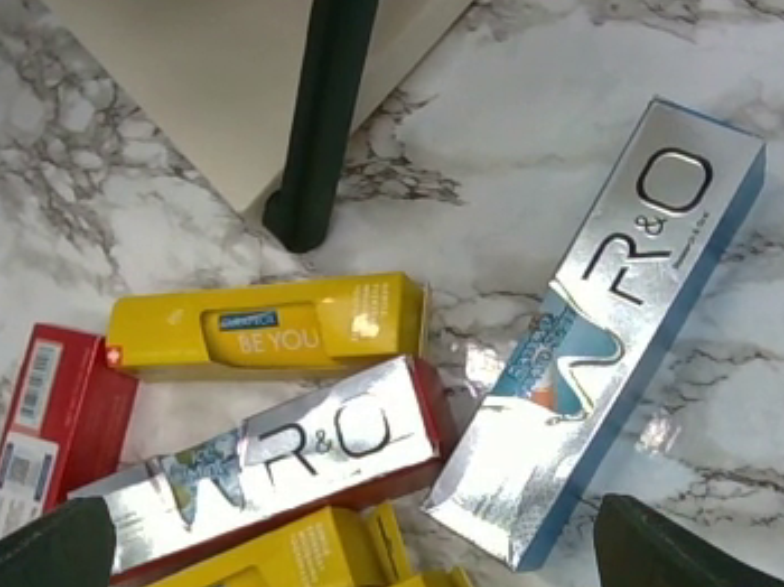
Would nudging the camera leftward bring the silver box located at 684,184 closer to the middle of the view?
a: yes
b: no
b
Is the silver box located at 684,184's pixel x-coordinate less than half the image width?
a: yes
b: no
b
